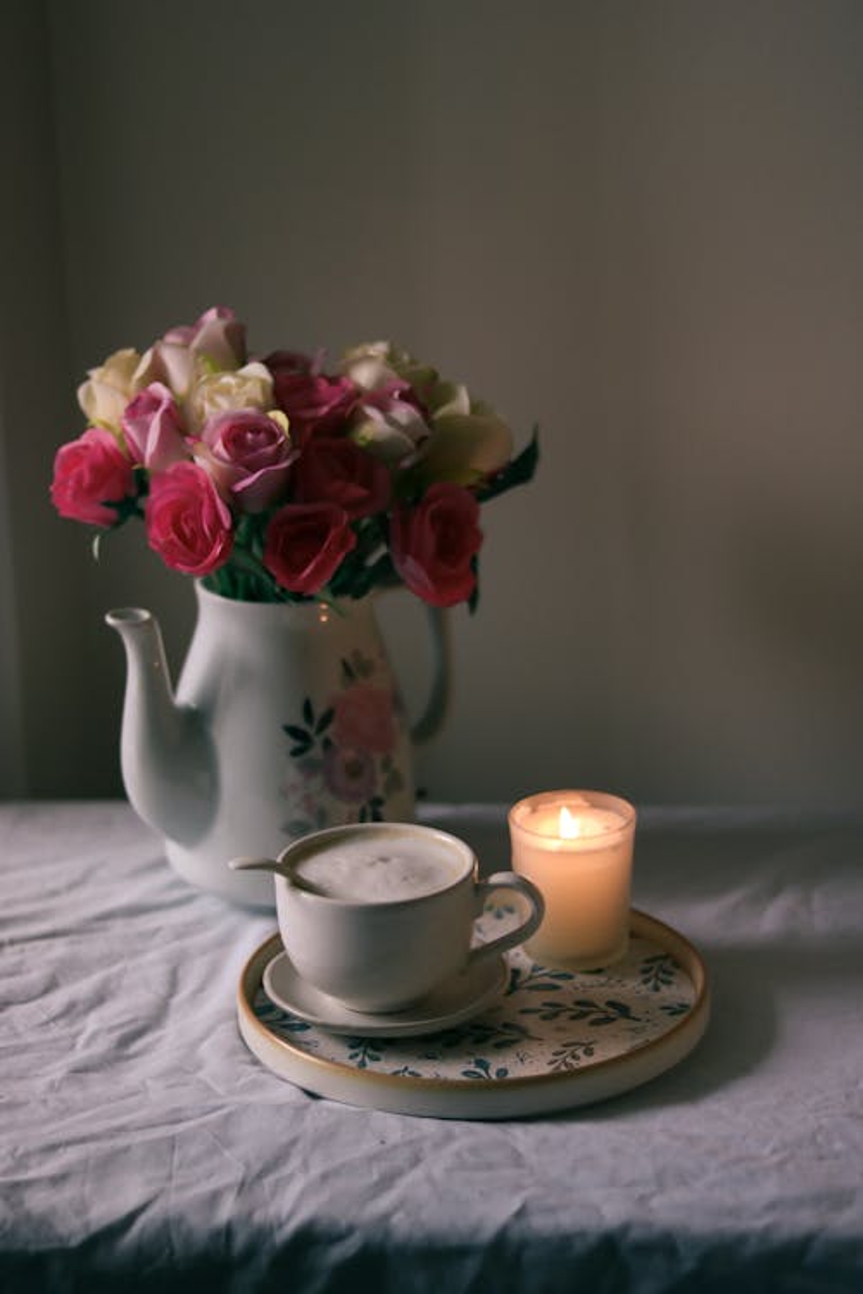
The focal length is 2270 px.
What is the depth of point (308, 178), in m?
1.574
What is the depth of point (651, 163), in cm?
153.7
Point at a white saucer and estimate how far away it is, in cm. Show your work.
Position in the image: (392, 1022)
Edges: (271, 1001), (501, 992)
Apparent size = sqrt((501 - 271)**2 + (1001 - 992)**2) = 230 px
Real size ~ 11.2 cm
Depth = focal length * real size / apparent size = 2270 * 11.2 / 230 = 110.5 cm
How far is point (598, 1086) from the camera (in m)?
1.034
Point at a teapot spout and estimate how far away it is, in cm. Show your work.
Position in the image: (161, 737)
Edges: (130, 608), (187, 844)
Apparent size = sqrt((187 - 130)**2 + (844 - 608)**2) = 243 px
Real size ~ 13.1 cm
Depth = focal length * real size / apparent size = 2270 * 13.1 / 243 = 122.4 cm
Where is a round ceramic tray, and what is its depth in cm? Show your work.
Position in the image: (508, 1037)
Edges: (266, 1065), (708, 1010)
Apparent size = sqrt((708 - 266)**2 + (1065 - 1010)**2) = 445 px
Real size ~ 21.1 cm
Depth = focal length * real size / apparent size = 2270 * 21.1 / 445 = 107.6 cm
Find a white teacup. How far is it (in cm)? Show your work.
Position in the image: (387, 910)
Edges: (232, 865), (539, 917)
Apparent size = sqrt((539 - 232)**2 + (917 - 865)**2) = 311 px
Real size ~ 14.7 cm
Depth = focal length * real size / apparent size = 2270 * 14.7 / 311 = 107.3 cm
